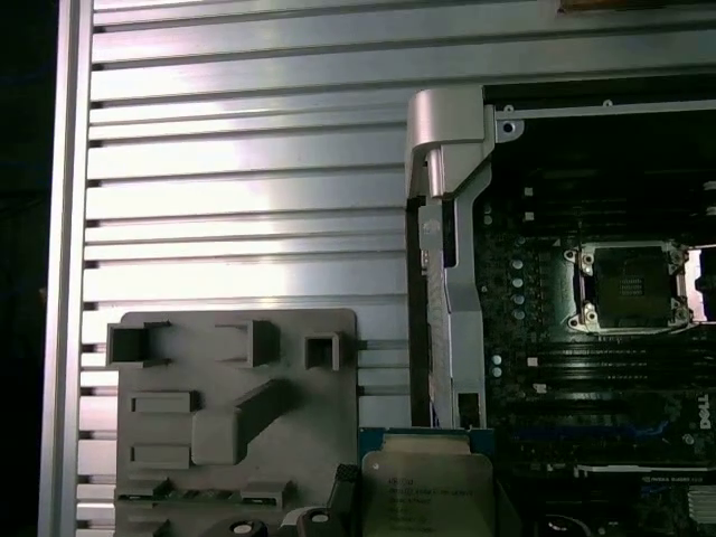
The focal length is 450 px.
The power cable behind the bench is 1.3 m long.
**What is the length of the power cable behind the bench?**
The power cable is 1.3 m long.

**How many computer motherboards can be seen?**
There is one motherboard in view.

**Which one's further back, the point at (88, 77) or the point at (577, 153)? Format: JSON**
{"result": "point at (88, 77)"}

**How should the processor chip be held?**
Gently by its edges, without touching the contacts.

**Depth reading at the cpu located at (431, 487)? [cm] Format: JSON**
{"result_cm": 14.1}

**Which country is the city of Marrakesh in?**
Marrakesh is in Morocco.

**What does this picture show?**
A gripper holds a processor chip near an open computer case with a motherboard, beside a grey fixture on a ridged metal table.

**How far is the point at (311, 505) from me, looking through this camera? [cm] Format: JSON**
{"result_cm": 37.8}

